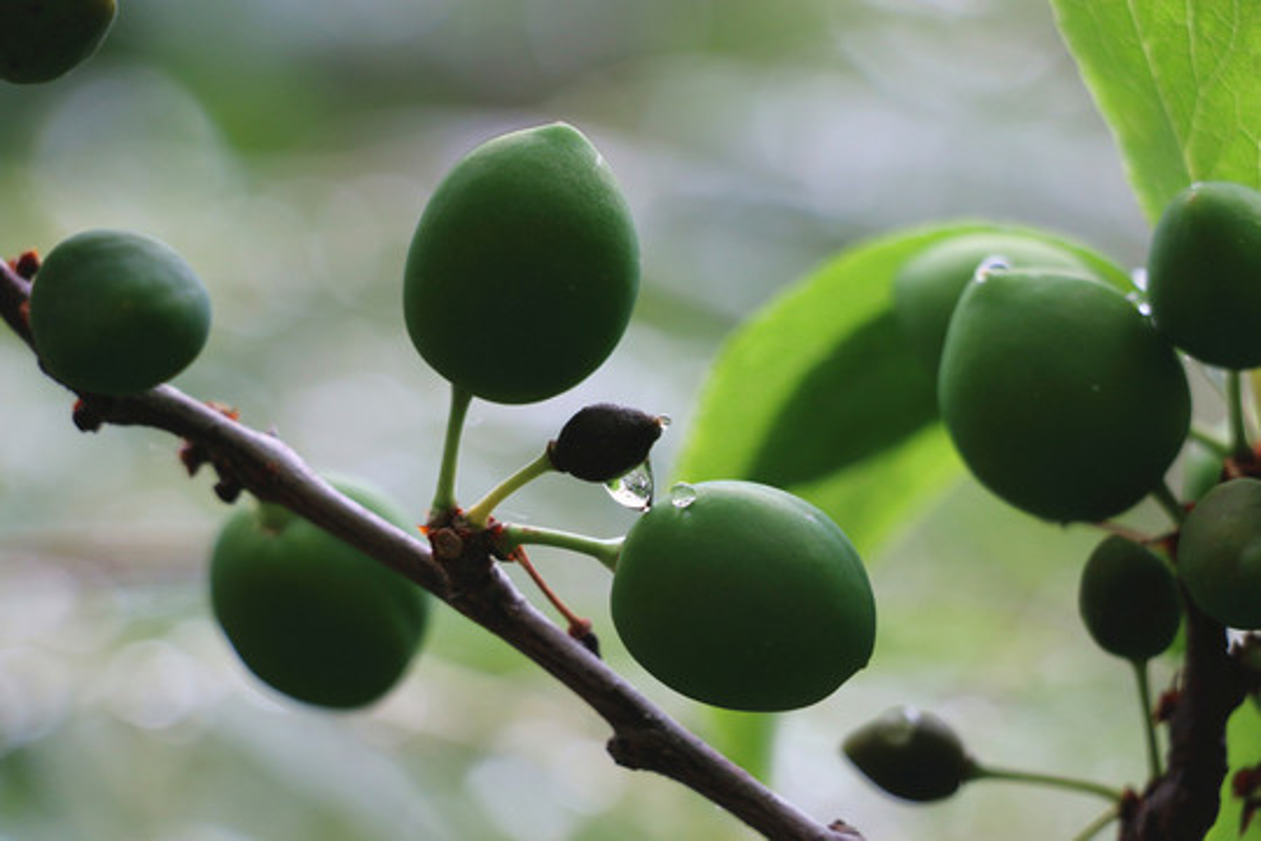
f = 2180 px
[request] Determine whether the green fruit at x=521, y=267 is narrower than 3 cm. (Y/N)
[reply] Y
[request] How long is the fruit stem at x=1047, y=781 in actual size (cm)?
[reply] 1.4
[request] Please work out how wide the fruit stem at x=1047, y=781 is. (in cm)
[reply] 0.1
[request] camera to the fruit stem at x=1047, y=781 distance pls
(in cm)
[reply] 19.7
